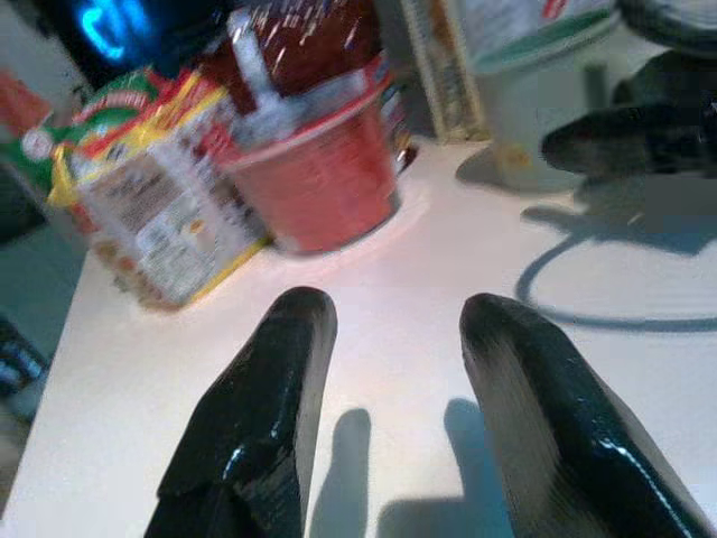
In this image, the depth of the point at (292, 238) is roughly 33.1 centimetres.
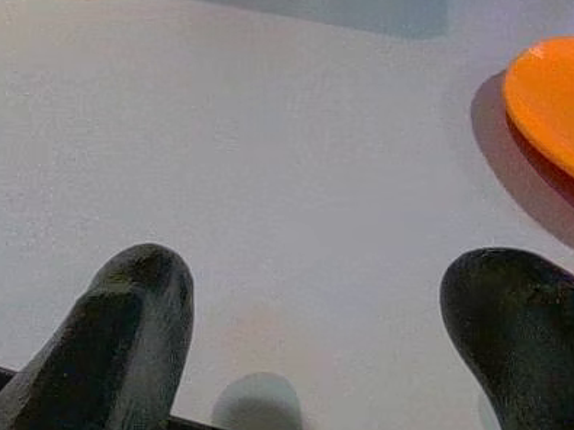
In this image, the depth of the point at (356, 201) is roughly 21.9 centimetres.
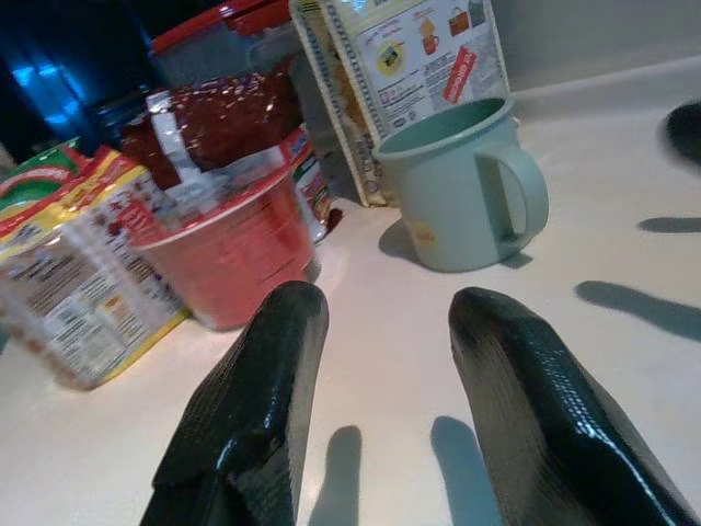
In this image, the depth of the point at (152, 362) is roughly 33.6 centimetres.
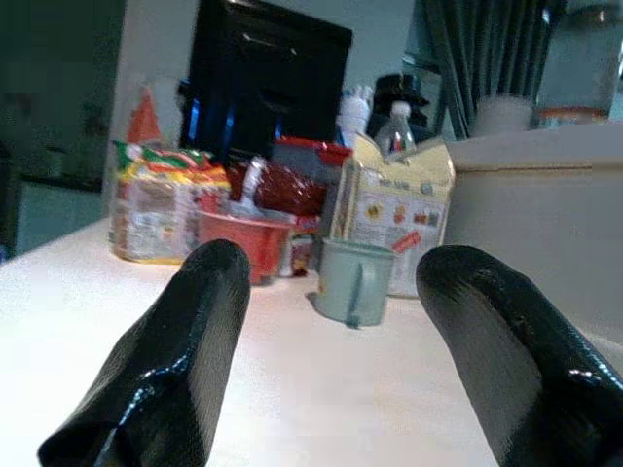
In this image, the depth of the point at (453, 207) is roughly 61.0 centimetres.
